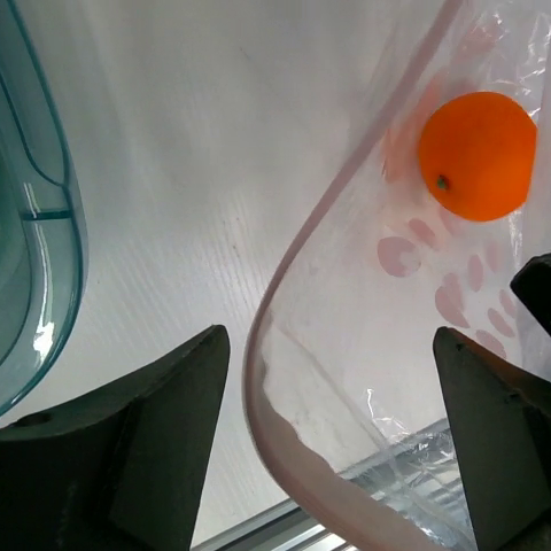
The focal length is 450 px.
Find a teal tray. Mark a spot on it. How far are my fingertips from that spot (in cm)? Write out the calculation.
Where the fingertips would meet: pixel (334, 337), depth ≈ 14.9 cm
Teal tray: pixel (29, 243), depth ≈ 15.8 cm
Forward = object depth − fingertip depth = 15.8 − 14.9 = 0.9 cm
Right of the fingertips ≈ -10.9 cm
Down from the fingertips ≈ -3.2 cm
Distance = √(forward² + right² + down²) = √(0.9² + (-10.9)² + (-3.2)²) = 11.4 cm
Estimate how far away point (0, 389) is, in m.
0.168
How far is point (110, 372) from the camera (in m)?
0.265
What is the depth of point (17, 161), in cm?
14.8
